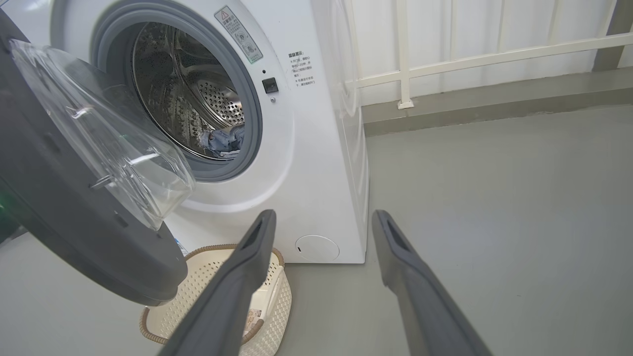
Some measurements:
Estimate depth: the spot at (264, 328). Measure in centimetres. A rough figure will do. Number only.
39
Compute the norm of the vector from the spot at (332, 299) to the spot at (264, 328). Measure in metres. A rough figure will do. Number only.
0.17
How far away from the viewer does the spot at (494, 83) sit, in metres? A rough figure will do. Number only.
1.03
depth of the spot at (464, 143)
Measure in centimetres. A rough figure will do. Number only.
88
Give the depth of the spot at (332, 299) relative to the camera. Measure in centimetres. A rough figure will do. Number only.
51
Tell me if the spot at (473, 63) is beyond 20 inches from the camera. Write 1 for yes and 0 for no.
1
